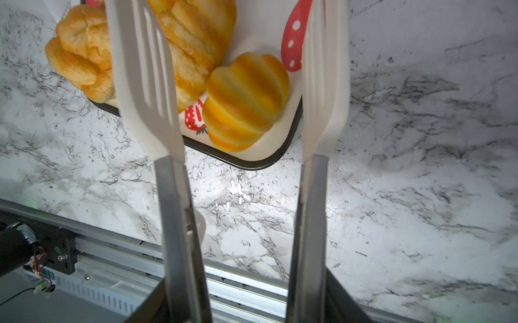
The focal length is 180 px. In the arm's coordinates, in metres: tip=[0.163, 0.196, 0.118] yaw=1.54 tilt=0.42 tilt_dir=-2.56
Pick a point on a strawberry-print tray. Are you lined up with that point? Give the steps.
Strawberry-print tray: pixel (270, 23)
Spot straight below the gripper: (282, 193)
Error right in the picture ≈ -0.014 m
Error up in the picture ≈ 0.159 m
Picture right, in the arm's axes = (cos(yaw), sin(yaw)) = (cos(1.54), sin(1.54)) = (0.031, 1.000)
Picture up, in the arm's axes = (-sin(yaw), cos(yaw)) = (-1.000, 0.031)
Move = error right · picture right + error up · picture up = -0.014 · (0.031, 1.000) + 0.159 · (-1.000, 0.031) = (-0.159, -0.009) m
Target = tip + move = (0.163, 0.196) + (-0.159, -0.009) = (0.004, 0.187) m
Distance to move = √((-0.159)² + (-0.009)²) = 0.159 m
Lined up (within 0.02 m)? 0.159 ≥ 0.02, so no
